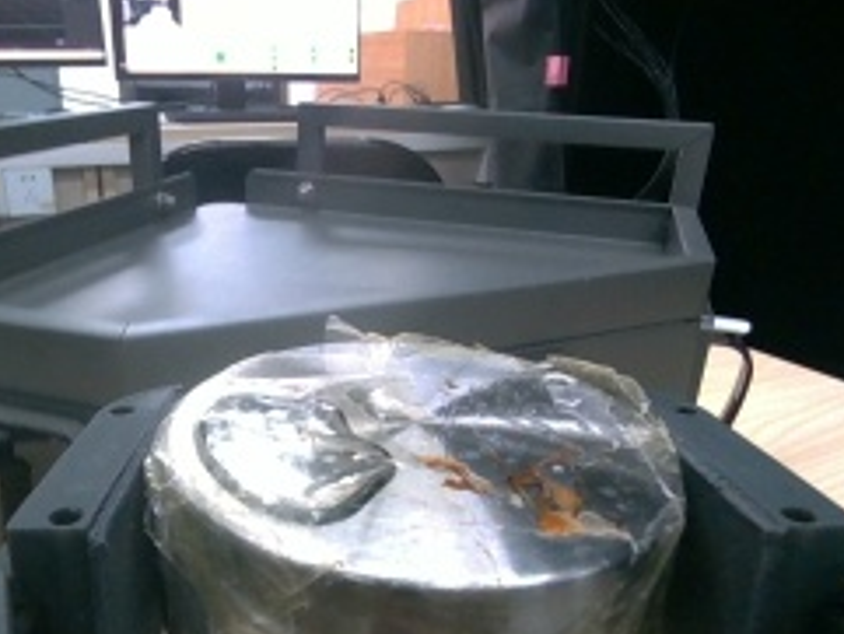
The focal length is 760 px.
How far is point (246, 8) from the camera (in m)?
1.783
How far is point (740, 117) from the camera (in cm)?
144.3
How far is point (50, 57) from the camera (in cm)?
170.2
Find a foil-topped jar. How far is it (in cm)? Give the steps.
Position in the image: (418, 495)
Endpoints: (156, 539), (667, 558)
Size in the image = √((667 − 156)² + (558 − 539)²) = 511 px
Actual size ≈ 5.1 cm
Depth = focal length × actual size / size in the image = 760 × 5.1 / 511 = 7.6 cm
